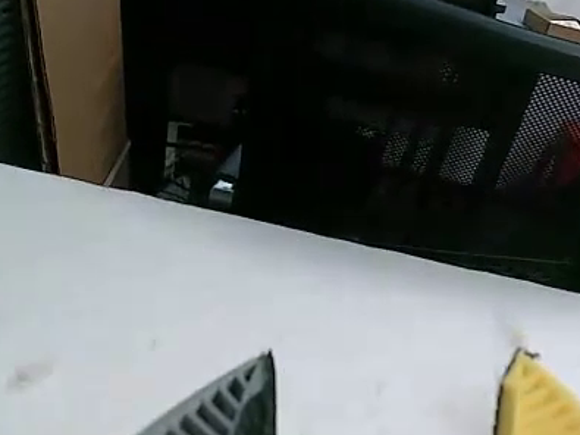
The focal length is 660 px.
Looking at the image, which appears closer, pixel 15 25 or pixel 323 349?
pixel 323 349

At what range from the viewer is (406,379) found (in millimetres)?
426

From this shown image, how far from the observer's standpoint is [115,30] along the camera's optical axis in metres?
1.360

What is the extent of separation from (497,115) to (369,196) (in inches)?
6.19

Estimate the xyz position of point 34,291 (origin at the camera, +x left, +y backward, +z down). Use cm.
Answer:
(16.4, -43.4, 4.8)

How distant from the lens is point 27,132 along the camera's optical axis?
1145 millimetres

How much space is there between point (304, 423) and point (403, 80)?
0.339 meters

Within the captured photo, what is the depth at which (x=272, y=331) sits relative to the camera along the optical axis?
0.444 m

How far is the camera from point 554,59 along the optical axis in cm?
54.5

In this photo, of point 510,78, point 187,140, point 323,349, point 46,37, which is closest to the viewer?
point 323,349

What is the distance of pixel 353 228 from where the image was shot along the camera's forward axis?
72.1 centimetres

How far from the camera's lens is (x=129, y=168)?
166.2 cm

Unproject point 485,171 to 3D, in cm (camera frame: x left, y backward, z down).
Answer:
(-19.1, -64.1, -4.5)

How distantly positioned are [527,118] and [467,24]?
0.109 metres

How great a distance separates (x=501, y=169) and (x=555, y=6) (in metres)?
1.901

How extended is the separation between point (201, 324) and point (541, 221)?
1.293 feet

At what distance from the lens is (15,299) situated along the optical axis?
425 millimetres

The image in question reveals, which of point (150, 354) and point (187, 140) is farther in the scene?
point (187, 140)

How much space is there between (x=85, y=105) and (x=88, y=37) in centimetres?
12.2

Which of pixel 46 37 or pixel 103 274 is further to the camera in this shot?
pixel 46 37

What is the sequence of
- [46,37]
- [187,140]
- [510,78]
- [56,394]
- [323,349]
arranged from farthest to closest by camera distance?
[187,140], [46,37], [510,78], [323,349], [56,394]

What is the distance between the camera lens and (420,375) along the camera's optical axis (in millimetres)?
432

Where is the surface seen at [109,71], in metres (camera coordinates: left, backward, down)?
(0.364, -1.369, -0.295)
